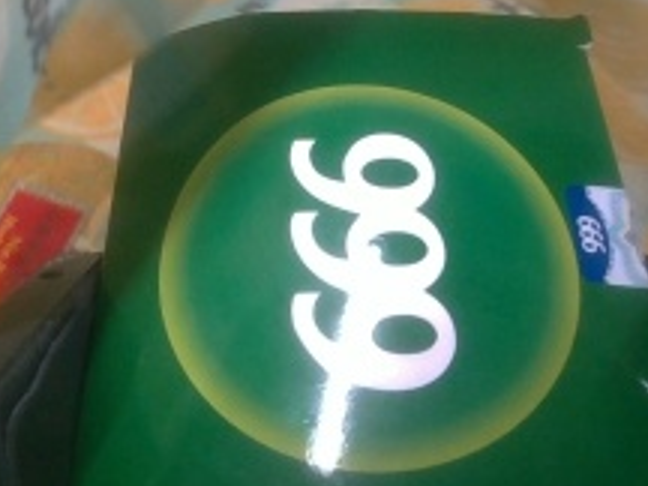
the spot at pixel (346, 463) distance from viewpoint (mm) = 65
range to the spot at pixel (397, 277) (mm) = 73
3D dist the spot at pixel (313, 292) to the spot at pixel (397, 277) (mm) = 10
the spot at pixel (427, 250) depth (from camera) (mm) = 75
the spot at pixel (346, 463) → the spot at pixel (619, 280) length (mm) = 39
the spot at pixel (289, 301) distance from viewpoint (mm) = 72
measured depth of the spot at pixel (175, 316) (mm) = 72
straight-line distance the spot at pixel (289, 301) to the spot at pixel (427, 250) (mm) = 17
